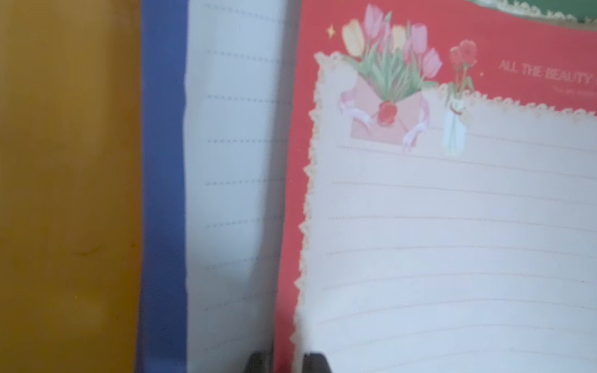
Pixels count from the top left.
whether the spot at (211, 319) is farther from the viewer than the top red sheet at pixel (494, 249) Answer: nope
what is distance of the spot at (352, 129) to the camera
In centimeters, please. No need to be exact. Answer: 10 cm
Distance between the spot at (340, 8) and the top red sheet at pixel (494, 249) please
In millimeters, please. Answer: 88 mm
